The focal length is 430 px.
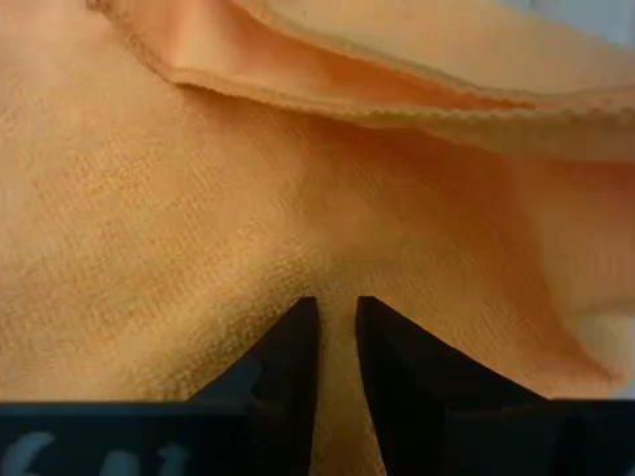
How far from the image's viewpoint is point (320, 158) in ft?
0.407

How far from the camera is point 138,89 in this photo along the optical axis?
0.404 ft

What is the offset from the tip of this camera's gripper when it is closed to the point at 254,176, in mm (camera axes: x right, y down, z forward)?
(-21, -37, 9)

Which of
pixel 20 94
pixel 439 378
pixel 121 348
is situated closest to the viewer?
pixel 439 378

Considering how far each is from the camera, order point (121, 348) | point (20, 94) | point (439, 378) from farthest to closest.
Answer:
point (20, 94) → point (121, 348) → point (439, 378)

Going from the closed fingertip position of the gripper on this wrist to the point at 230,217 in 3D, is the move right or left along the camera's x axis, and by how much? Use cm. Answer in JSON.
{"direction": "left", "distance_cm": 2.7}

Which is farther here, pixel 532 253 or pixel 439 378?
pixel 532 253

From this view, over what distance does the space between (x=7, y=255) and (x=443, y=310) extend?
0.111 metres

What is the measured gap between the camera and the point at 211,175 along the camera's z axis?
117mm

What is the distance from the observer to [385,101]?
118mm

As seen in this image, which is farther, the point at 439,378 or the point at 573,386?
the point at 573,386

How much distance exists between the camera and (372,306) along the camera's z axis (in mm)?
99

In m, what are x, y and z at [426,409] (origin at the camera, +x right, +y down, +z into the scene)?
(0.016, 0.025, 0.063)

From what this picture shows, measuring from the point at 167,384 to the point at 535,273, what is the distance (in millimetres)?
99

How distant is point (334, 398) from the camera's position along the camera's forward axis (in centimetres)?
9.9

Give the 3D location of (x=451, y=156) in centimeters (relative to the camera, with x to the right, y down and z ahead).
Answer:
(3.8, -2.3, 12.4)

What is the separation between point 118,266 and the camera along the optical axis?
0.340 feet

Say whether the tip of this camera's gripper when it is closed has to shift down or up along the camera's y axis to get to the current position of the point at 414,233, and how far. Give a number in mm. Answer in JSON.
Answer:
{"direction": "up", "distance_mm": 21}

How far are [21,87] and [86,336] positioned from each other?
2.96 inches

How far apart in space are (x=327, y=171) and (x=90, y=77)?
7.5 cm

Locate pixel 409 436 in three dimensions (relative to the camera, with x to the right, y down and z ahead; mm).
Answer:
(15, 33, 70)

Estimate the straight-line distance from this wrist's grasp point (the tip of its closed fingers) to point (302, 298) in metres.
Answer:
0.011

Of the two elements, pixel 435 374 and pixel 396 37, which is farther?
pixel 396 37

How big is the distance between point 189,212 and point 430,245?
0.065m

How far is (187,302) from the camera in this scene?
0.102 metres

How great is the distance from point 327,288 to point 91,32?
4.13 inches

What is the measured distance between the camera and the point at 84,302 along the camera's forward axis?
0.326ft
